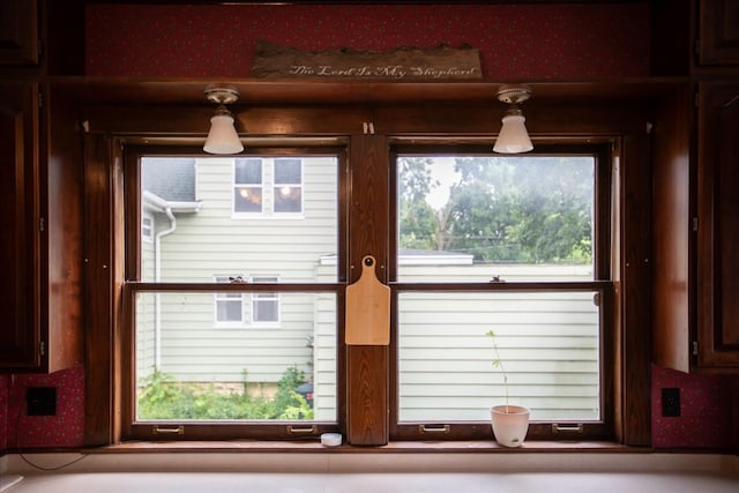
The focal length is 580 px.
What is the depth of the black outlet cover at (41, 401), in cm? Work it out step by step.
Edge pixels: (26, 401), (57, 401)
Actual size ≈ 11.3 cm
Size in the image = 57 − 26 = 31 px
Depth = focal length × actual size ÷ size in the image = 580 × 11.3 ÷ 31 = 211.4 cm
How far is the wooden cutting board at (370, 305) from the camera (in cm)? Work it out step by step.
Edge pixels: (367, 255), (367, 346)
Actual size ≈ 33.0 cm
Size in the image = 346 − 255 = 91 px
Depth = focal length × actual size ÷ size in the image = 580 × 33.0 ÷ 91 = 210.3 cm
